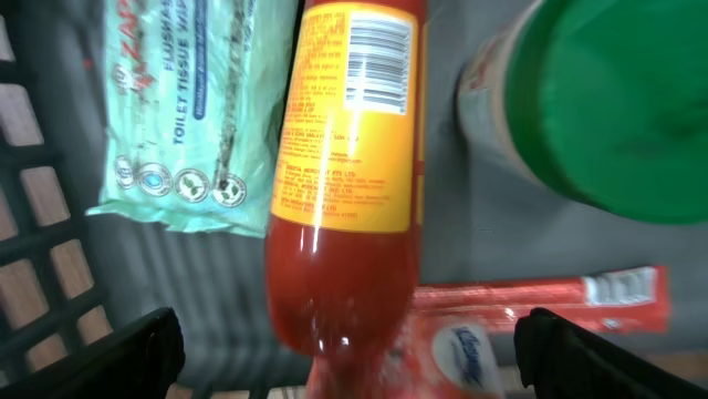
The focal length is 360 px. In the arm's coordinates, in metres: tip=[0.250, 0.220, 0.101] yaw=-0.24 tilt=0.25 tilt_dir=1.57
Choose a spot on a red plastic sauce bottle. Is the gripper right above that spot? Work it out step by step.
Red plastic sauce bottle: at (343, 243)
Going straight down, the gripper lands at: (356, 290)
Offset right in the image ≈ -0.004 m
Offset up in the image ≈ 0.017 m
Image right, in the arm's axes = (cos(yaw), sin(yaw)) = (cos(-0.24), sin(-0.24)) = (0.971, -0.238)
Image up, in the arm's axes = (-sin(yaw), cos(yaw)) = (0.238, 0.971)
Move = offset right * image right + offset up * image up = -0.004 * (0.971, -0.238) + 0.017 * (0.238, 0.971) = (0.000, 0.017) m
Target = tip + move = (0.250, 0.220) + (0.000, 0.017) = (0.250, 0.237) m
Distance to move = sqrt(0.000^2 + 0.017^2) = 0.017 m
Lined up (within 0.02 m)? 0.017 < 0.02, so yes
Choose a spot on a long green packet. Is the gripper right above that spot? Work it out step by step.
Long green packet: at (197, 51)
Going straight down, the gripper lands at: (356, 290)
Offset right in the image ≈ -0.063 m
Offset up in the image ≈ 0.079 m
Image right, in the arm's axes = (cos(yaw), sin(yaw)) = (cos(-0.24), sin(-0.24)) = (0.971, -0.238)
Image up, in the arm's axes = (-sin(yaw), cos(yaw)) = (0.238, 0.971)
Move = offset right * image right + offset up * image up = -0.063 * (0.971, -0.238) + 0.079 * (0.238, 0.971) = (-0.042, 0.092) m
Target = tip + move = (0.250, 0.220) + (-0.042, 0.092) = (0.208, 0.312) m
Distance to move = sqrt((-0.042)^2 + 0.092^2) = 0.101 m
Lined up (within 0.02 m)? 0.101 >= 0.02, so no
